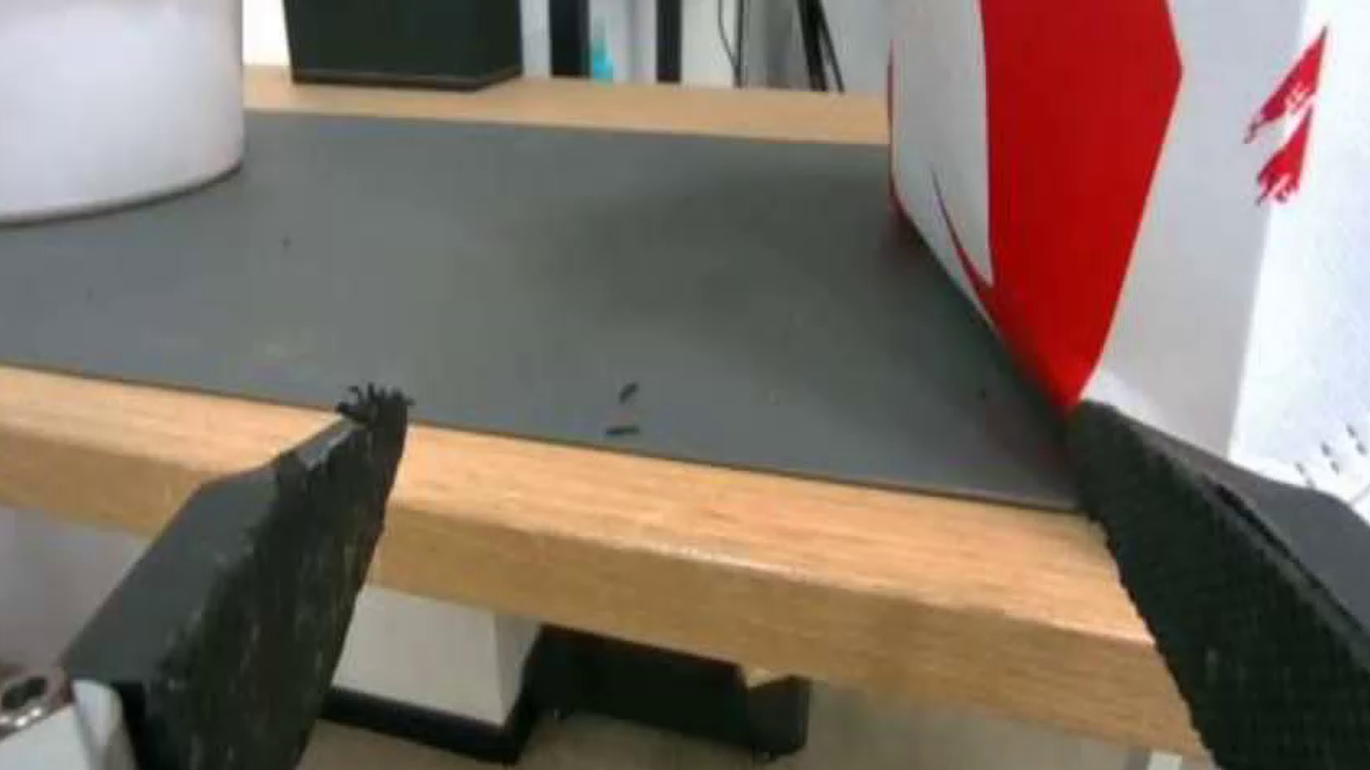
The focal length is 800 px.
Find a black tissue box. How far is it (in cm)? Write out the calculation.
Position in the image: (375, 15)
Edge pixels: (286, 17), (519, 17)
Span in the image = 519 - 286 = 233 px
Actual span ≈ 22.5 cm
Depth = focal length × actual span / span in the image = 800 × 22.5 / 233 = 77.3 cm
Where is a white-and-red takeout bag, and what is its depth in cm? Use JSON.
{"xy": [1176, 40], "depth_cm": 17.3}
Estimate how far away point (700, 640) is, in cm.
21.5
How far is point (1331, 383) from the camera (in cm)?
18.1
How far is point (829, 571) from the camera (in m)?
0.200
